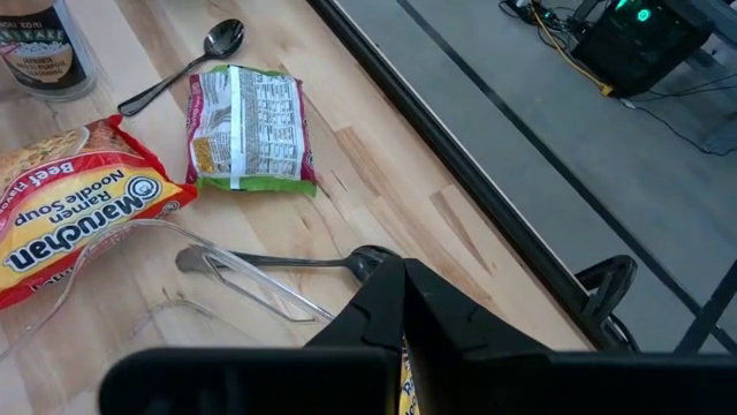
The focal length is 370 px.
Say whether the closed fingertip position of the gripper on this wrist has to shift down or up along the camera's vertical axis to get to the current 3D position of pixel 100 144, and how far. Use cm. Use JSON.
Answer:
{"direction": "up", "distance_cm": 6.8}

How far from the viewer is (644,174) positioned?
203.6cm

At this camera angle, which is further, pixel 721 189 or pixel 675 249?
pixel 721 189

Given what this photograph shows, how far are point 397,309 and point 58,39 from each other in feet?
1.23

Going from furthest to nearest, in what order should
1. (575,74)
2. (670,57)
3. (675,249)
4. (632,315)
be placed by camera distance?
(575,74) > (670,57) > (675,249) > (632,315)

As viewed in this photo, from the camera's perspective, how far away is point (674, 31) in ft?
6.58

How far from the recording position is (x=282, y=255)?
1.079ft

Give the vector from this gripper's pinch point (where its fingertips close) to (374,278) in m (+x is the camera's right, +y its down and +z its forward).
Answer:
(-0.009, -0.002, -0.022)

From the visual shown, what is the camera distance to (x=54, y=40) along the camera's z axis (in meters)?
0.30

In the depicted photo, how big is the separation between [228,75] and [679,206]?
2.42m

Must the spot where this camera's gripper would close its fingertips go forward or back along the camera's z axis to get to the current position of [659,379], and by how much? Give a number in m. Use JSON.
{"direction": "back", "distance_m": 0.074}

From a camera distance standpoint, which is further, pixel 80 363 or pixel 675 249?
pixel 675 249

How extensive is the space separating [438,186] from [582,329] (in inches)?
8.12

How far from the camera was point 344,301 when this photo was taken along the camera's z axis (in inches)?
12.77

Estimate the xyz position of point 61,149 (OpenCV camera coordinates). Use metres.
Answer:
(-0.229, -0.044, 0.277)

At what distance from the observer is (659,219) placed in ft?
6.16

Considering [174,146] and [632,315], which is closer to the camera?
[174,146]

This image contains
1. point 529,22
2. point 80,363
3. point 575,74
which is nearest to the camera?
point 80,363

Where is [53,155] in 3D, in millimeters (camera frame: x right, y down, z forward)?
(-232, -39, 273)

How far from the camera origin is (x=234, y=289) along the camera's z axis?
30.2 cm

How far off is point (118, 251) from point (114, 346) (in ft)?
0.24

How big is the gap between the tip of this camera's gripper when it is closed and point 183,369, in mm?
80

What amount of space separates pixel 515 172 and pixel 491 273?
59.71 inches

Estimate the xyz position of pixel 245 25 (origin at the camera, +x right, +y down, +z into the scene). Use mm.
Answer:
(-152, -226, 462)

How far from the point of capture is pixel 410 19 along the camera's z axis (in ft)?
7.22

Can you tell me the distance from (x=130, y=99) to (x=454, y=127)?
1610mm

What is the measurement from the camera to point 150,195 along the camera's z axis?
0.28m
